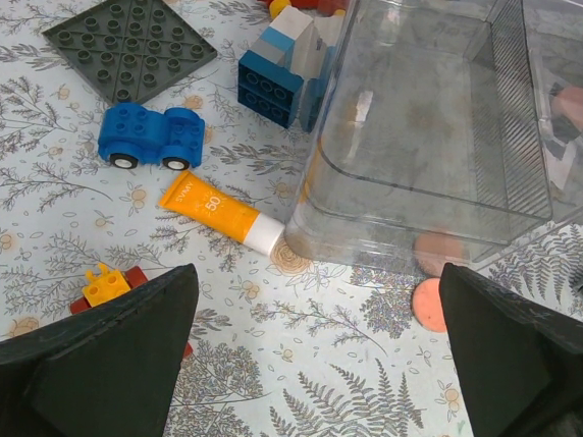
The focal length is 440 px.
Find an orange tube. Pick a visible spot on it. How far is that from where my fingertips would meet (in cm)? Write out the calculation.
Where the fingertips would meet: at (316, 276), depth ≈ 14.9 cm
Orange tube: at (193, 198), depth ≈ 40.9 cm
Ahead = object depth - fingertip depth = 40.9 - 14.9 = 26.0 cm
Right of the fingertips ≈ -11.9 cm
Down from the fingertips ≈ -4.0 cm
Distance = √(ahead² + right² + down²) = √(26.0² + (-11.9)² + (-4.0)²) = 28.9 cm
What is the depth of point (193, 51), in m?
0.481
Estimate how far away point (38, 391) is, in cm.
6.7
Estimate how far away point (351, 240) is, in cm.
36.9
